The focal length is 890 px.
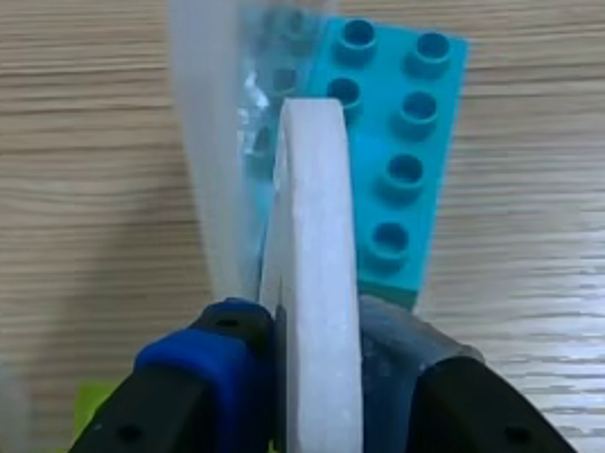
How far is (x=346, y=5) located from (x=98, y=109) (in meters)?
0.068

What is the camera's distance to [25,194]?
207mm

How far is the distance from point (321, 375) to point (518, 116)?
118mm

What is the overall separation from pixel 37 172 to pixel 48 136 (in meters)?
0.010

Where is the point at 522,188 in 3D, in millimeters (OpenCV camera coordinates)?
(49, -8, 205)

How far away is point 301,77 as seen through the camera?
0.578 feet

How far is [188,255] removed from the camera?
198 mm

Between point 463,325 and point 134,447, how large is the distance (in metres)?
0.098

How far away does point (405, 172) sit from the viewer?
0.179m

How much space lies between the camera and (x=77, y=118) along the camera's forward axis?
217 mm

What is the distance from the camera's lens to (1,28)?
9.15 inches

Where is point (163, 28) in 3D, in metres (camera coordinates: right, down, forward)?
(-0.036, -0.051, 0.231)

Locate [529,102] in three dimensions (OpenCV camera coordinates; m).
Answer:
(0.053, -0.029, 0.216)

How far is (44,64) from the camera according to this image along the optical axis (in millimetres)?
226

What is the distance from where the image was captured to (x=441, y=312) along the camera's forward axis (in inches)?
7.48

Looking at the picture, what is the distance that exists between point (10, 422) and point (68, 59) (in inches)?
3.94

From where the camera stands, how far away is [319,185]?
0.420 ft
